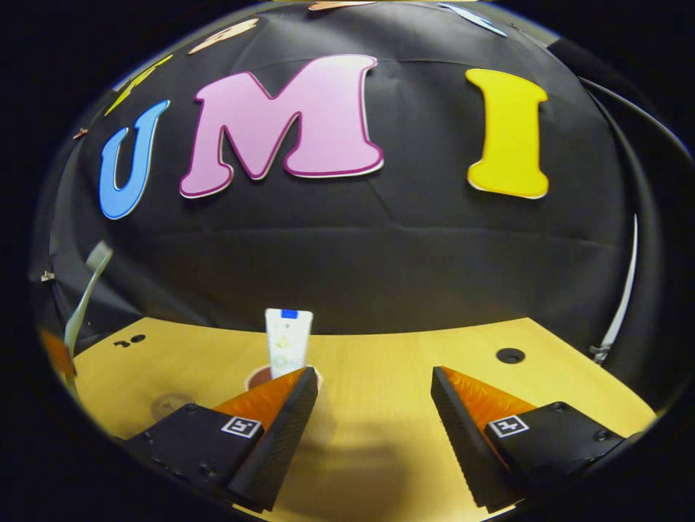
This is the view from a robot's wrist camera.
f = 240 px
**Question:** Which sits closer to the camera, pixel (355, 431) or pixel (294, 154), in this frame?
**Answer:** pixel (355, 431)

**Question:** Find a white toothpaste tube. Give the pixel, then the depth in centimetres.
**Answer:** (288, 341), 20.9 cm

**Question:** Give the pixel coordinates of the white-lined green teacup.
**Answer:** Not in frame.

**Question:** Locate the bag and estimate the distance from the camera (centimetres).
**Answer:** Not found.

